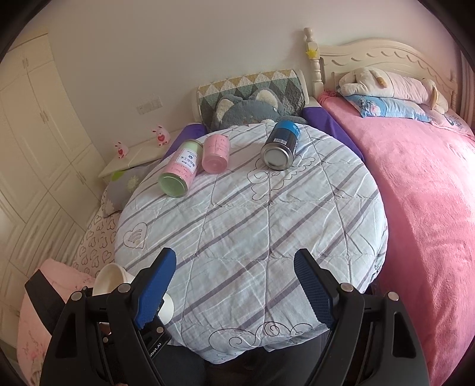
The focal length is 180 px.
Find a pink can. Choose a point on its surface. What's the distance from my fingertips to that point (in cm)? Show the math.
Where the fingertips would meet: pixel (235, 254), depth ≈ 12.9 cm
Pink can: pixel (216, 145), depth ≈ 36.9 cm
Forward = object depth - fingertip depth = 36.9 - 12.9 = 24.0 cm
Right of the fingertips ≈ -3.7 cm
Down from the fingertips ≈ -15.8 cm
Distance = √(forward² + right² + down²) = √(24.0² + (-3.7)² + (-15.8)²) = 29.0 cm
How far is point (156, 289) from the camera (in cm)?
8.2
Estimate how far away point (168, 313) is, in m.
0.195
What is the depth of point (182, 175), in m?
0.336
